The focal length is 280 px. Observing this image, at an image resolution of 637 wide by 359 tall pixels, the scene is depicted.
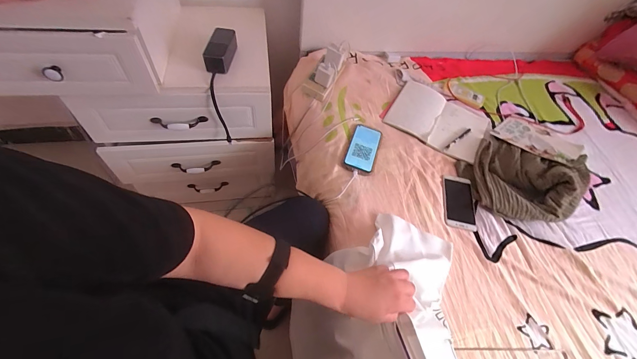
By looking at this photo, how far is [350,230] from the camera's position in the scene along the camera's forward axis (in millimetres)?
616

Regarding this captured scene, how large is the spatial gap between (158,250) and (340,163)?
49.6cm

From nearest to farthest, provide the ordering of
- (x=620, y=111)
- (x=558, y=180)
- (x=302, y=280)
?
(x=302, y=280), (x=558, y=180), (x=620, y=111)

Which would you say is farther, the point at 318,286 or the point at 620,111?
the point at 620,111

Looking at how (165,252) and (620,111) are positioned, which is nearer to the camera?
(165,252)

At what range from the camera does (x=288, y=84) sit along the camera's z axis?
92.5 cm

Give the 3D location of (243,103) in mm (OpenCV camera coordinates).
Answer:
(-193, -193, 731)

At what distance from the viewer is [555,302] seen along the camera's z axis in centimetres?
57.9

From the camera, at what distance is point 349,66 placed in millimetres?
907

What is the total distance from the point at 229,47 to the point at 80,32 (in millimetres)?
297

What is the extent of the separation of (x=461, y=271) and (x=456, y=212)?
0.470 ft

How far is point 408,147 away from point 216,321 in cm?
61.9

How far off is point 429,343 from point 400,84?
2.332 feet

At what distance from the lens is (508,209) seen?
662 mm

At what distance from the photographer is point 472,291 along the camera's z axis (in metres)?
0.575

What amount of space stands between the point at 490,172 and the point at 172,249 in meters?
0.745

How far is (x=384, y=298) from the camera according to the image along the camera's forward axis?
0.400m

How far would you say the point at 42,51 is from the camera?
1.772ft

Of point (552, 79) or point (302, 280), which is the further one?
point (552, 79)

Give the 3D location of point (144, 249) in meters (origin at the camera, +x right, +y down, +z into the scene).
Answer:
(-0.159, 0.064, 0.261)

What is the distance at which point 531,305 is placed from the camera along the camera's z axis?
0.573 m

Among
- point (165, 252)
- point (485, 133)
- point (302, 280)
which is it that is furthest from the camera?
point (485, 133)

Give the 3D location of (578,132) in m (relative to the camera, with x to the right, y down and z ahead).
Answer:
(0.796, -0.144, 0.873)
